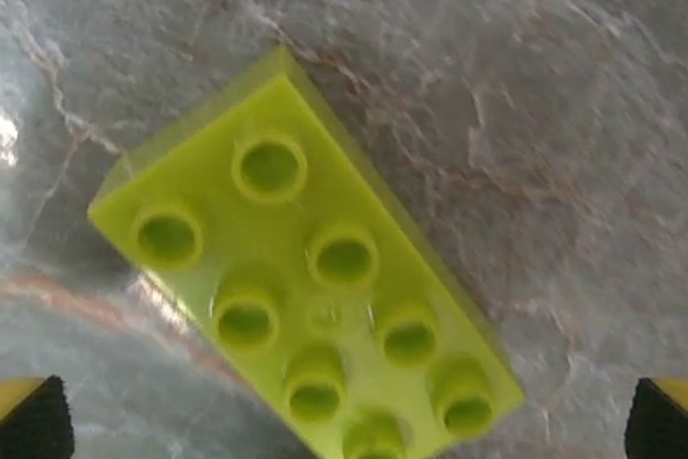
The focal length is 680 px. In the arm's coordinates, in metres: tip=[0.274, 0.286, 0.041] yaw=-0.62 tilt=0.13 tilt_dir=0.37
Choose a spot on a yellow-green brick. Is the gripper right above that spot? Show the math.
Yellow-green brick: at (256, 212)
Spot straight below the gripper: (346, 387)
Error right in the image ≈ -0.011 m
Error up in the image ≈ 0.028 m
Image right, in the arm's axes = (cos(yaw), sin(yaw)) = (cos(-0.62), sin(-0.62)) = (0.814, -0.581)
Image up, in the arm's axes = (-sin(yaw), cos(yaw)) = (0.581, 0.814)
Move = error right * image right + error up * image up = -0.011 * (0.814, -0.581) + 0.028 * (0.581, 0.814) = (0.007, 0.029) m
New position = tip + move = (0.274, 0.286) + (0.007, 0.029) = (0.281, 0.315) m
Length of the move = sqrt(0.007^2 + 0.029^2) = 0.030 m
Lined up (within 0.02 m)? 0.030 >= 0.02, so no
